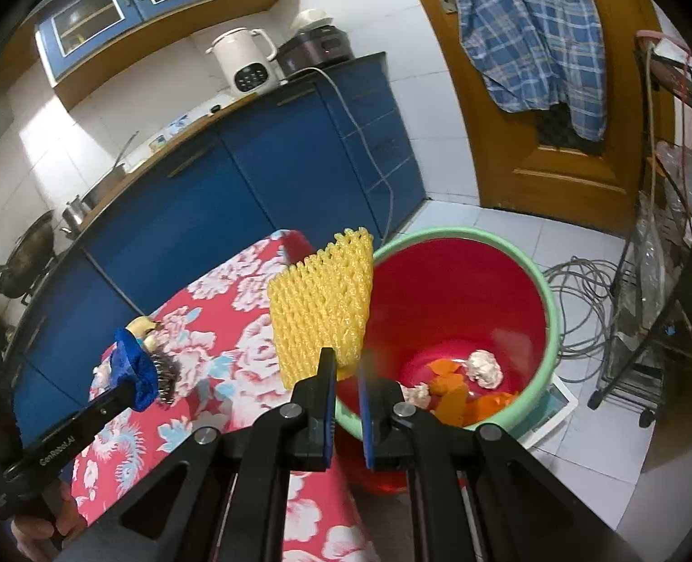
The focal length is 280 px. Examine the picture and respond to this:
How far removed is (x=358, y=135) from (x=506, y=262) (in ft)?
2.862

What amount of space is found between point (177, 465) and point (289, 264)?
14.18 inches

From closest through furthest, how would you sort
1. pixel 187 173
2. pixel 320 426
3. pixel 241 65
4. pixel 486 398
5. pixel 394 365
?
pixel 320 426
pixel 486 398
pixel 394 365
pixel 187 173
pixel 241 65

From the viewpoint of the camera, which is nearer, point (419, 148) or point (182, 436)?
point (182, 436)

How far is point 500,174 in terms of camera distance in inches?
37.81

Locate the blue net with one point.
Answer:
(136, 370)

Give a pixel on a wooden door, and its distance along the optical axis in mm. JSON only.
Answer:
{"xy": [552, 167], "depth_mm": 764}

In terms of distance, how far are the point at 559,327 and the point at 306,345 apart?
20.5cm

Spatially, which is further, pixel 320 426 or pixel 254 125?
pixel 254 125

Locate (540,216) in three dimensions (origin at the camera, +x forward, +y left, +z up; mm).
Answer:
(964, -836, 280)

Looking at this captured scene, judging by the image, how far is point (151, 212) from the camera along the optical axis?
56.2 cm

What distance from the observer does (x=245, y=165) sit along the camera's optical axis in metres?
0.705

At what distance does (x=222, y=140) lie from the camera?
63.5 cm

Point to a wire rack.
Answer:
(656, 325)

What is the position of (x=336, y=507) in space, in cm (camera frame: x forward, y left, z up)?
(14.2, 0.7, -15.3)

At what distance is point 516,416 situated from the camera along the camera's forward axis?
153 mm

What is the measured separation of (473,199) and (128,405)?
1.374 metres

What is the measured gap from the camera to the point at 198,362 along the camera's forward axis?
30.8 cm

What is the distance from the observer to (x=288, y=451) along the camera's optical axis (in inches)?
2.57

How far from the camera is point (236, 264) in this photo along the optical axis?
454mm

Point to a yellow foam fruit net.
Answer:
[324,302]
